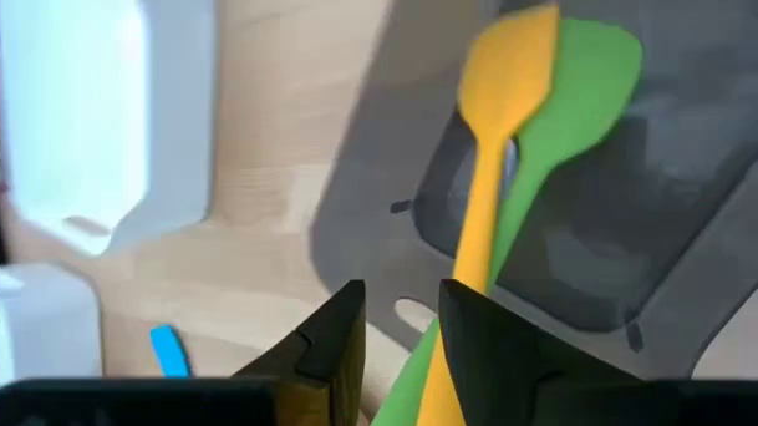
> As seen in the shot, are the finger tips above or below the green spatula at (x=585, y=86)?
Below.
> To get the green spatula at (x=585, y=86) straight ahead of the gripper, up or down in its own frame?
Up.
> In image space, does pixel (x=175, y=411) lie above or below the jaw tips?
Below.
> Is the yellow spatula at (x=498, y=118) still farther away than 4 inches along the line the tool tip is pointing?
No.
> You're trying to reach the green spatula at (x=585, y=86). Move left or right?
Right.
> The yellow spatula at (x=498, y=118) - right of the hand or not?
Yes.
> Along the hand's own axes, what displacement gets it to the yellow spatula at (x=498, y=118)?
Right by 1.7 inches, then up by 1.6 inches, then forward by 2.7 inches.
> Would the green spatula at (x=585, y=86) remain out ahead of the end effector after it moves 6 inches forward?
No.
